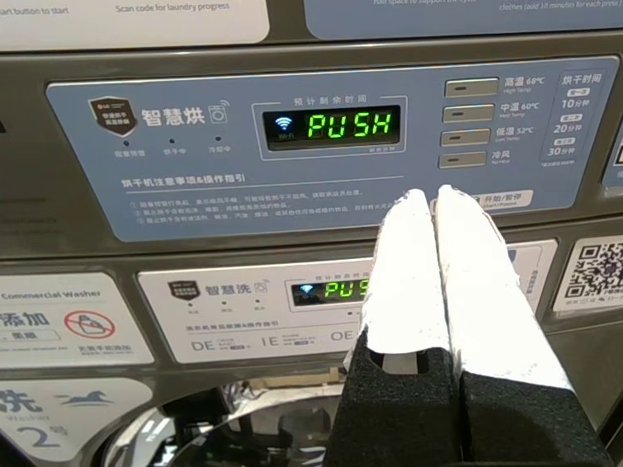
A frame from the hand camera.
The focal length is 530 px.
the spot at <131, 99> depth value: 11 inches.
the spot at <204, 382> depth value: 18 inches.
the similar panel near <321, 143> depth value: 11 inches.
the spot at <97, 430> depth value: 20 inches.
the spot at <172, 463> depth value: 23 inches.
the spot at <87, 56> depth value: 10 inches.
